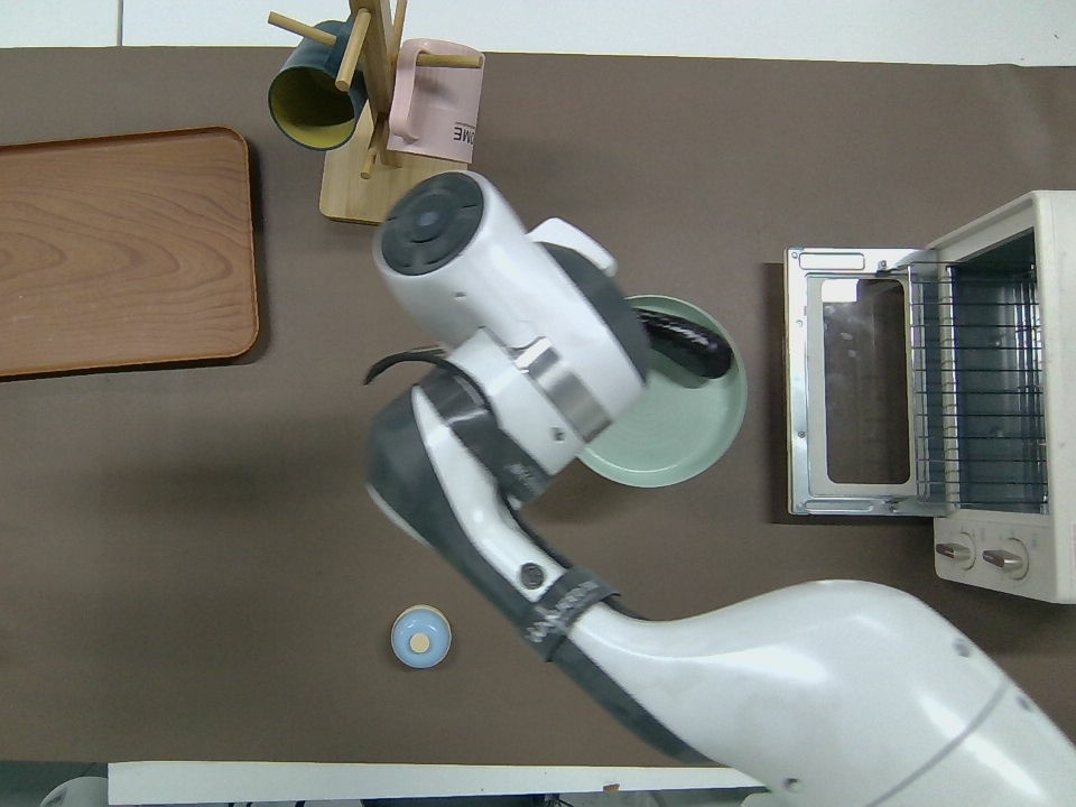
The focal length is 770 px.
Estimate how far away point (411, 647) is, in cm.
79.6
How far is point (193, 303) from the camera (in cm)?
85.2
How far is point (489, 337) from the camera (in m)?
0.42
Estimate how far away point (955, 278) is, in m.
0.82
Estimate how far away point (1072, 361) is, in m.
0.66
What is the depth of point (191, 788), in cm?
81.6
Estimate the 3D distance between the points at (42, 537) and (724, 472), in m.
0.75
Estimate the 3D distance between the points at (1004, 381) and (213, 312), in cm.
86.2
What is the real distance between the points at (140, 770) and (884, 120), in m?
1.10
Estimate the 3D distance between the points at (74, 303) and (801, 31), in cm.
88.4
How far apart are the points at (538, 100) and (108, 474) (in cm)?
64.1
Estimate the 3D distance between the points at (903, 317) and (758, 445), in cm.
20.4
